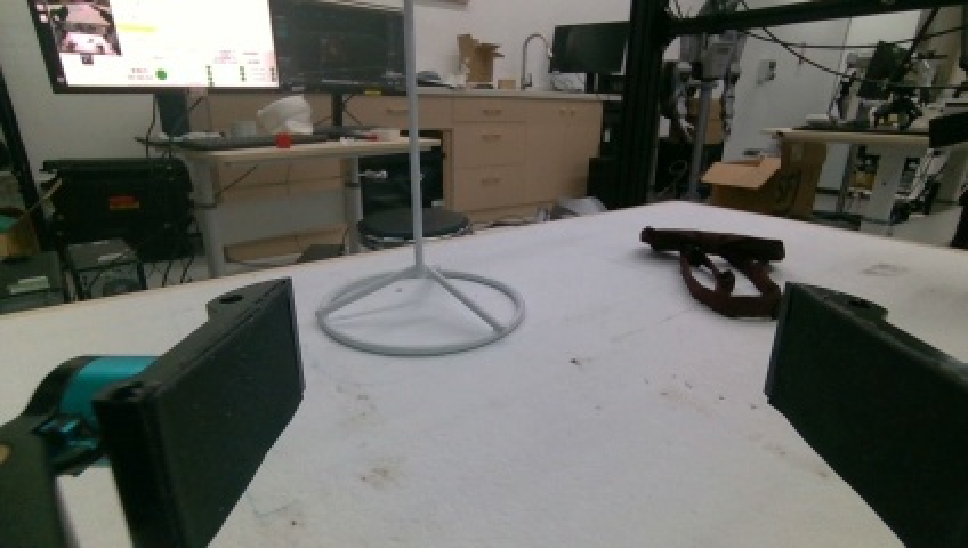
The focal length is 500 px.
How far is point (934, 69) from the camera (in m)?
1.760
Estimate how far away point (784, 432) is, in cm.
21.9
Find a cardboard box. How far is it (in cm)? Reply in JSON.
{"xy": [763, 186], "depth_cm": 217.0}
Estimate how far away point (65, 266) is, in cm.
138.1
